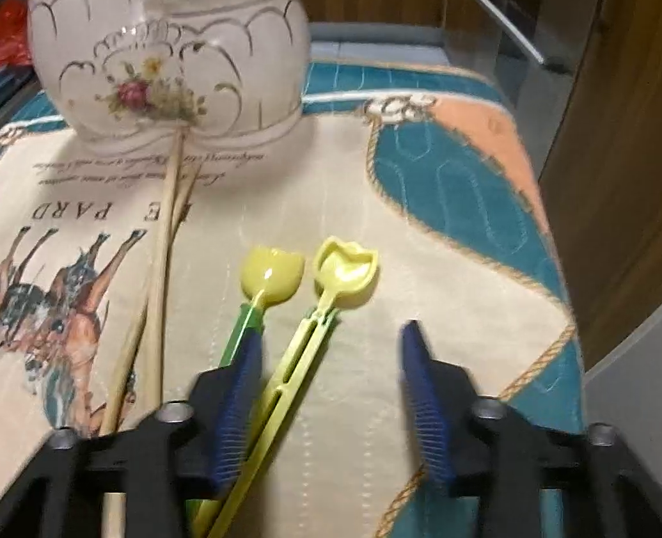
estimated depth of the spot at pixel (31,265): 16.5 cm.
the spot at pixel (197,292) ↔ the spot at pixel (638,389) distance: 36.5 cm.
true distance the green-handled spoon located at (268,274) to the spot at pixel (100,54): 14.7 cm.
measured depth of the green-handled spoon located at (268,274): 15.9 cm.
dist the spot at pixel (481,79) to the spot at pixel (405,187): 15.6 cm.
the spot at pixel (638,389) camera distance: 26.5 cm.
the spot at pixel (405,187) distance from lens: 19.2 cm.
